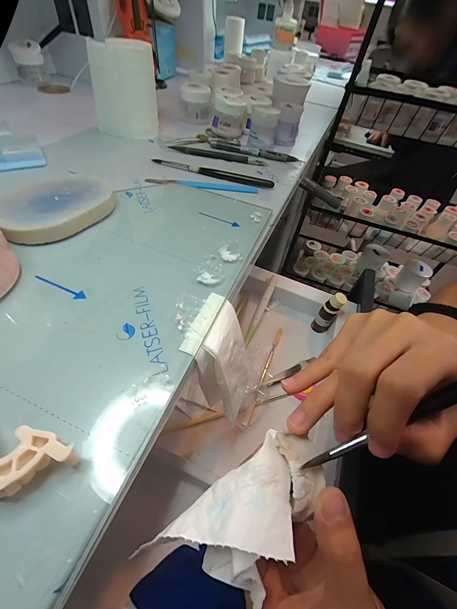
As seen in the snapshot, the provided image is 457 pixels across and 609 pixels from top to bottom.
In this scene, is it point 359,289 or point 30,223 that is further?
point 359,289

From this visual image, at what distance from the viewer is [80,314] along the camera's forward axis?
19.5cm

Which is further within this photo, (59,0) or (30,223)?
(59,0)

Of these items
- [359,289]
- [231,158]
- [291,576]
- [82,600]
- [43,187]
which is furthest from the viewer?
[359,289]

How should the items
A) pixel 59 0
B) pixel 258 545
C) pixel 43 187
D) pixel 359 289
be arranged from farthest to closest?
pixel 59 0 → pixel 359 289 → pixel 43 187 → pixel 258 545

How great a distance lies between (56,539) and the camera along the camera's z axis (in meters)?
0.12

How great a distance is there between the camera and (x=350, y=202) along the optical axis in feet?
2.32

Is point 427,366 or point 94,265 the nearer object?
point 427,366

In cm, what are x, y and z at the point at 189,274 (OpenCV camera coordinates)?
(-3.3, -2.5, 22.8)

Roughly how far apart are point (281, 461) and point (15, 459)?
5.26 inches

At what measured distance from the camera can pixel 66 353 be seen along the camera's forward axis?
0.575 ft

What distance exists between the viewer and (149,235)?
0.26 meters

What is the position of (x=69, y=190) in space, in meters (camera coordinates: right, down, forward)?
(-0.160, -0.116, 0.271)

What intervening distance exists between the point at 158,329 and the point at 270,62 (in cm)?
91.7

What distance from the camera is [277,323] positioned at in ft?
1.42

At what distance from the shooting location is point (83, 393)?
16.1 centimetres

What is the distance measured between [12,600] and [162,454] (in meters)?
0.17

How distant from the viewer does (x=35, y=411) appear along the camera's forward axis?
0.495 feet

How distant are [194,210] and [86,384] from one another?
0.20 meters

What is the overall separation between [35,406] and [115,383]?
43 millimetres

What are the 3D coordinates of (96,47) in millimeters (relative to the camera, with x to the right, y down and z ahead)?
(-166, -324, 339)

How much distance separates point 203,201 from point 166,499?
0.32 m

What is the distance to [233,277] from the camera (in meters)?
0.23
